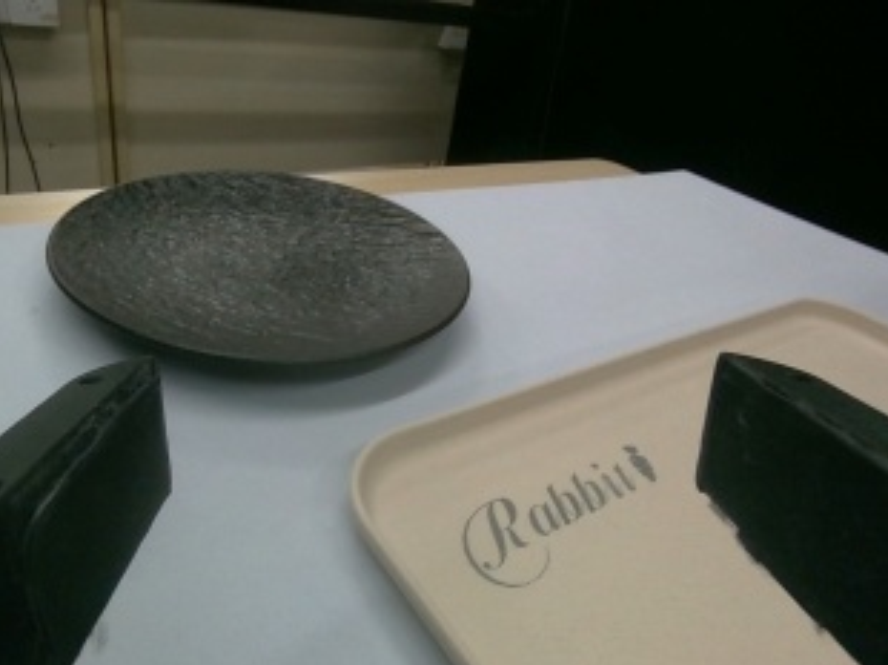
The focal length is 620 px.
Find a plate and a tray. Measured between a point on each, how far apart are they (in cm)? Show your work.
Plate: pixel (247, 265), depth ~ 33.1 cm
Tray: pixel (571, 568), depth ~ 20.3 cm
Gap across the image ~ 17.5 cm
Depth gap = 33.1 - 20.3 = 12.8 cm
Straight-line distance = sqrt(gap across the image**2 + depth gap**2) = sqrt(17.5**2 + 12.8**2) = 21.7 cm
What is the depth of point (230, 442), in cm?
23.1
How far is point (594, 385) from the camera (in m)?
0.29
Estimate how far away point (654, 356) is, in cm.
31.5
